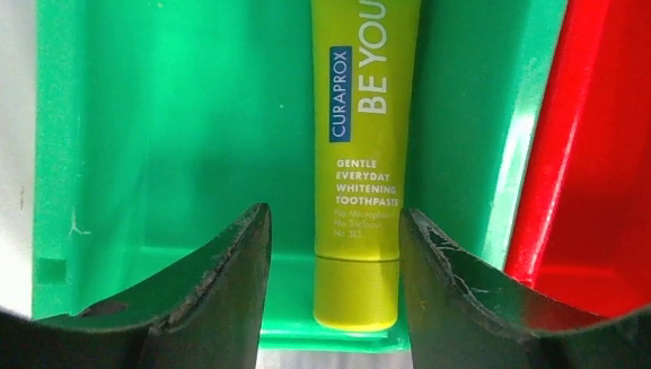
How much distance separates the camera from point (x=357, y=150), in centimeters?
15.6 cm.
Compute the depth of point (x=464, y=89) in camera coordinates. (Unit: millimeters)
142 mm.
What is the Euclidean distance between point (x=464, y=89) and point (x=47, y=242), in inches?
4.6 in.
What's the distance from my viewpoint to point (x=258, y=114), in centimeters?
18.9 cm.
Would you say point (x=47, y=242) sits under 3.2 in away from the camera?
No.
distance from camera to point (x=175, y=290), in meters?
0.086 m.
